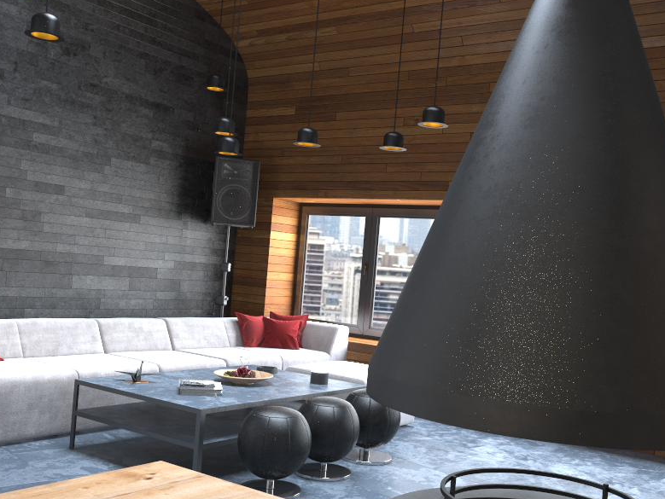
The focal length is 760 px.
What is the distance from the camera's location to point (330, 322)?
27.1 feet

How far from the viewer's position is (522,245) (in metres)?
2.06

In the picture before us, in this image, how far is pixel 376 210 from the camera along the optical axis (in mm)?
7976

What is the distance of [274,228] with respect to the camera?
8285 millimetres

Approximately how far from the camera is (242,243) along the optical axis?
847 centimetres

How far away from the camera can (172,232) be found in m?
7.81

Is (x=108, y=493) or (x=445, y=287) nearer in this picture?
(x=108, y=493)

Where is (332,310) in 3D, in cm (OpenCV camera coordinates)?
(0, 66, 825)

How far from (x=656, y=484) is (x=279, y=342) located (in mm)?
3638

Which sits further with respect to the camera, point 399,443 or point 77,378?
point 399,443

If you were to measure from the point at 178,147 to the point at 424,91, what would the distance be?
8.38 feet

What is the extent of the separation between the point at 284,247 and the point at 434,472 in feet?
13.5

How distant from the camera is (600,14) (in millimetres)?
2277

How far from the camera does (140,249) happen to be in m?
7.50

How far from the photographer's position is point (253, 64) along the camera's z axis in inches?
332

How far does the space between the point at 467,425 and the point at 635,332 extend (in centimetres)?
50

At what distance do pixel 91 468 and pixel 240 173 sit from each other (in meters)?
4.07

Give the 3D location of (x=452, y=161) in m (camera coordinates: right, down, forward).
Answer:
(1.10, -0.81, 6.96)

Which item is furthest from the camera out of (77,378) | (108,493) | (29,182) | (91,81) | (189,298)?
(189,298)

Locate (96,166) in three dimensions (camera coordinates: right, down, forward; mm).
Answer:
(-2153, -753, 7067)

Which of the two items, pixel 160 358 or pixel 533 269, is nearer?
pixel 533 269

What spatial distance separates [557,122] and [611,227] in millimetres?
355

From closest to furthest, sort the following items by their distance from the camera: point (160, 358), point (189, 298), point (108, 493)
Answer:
point (108, 493) → point (160, 358) → point (189, 298)
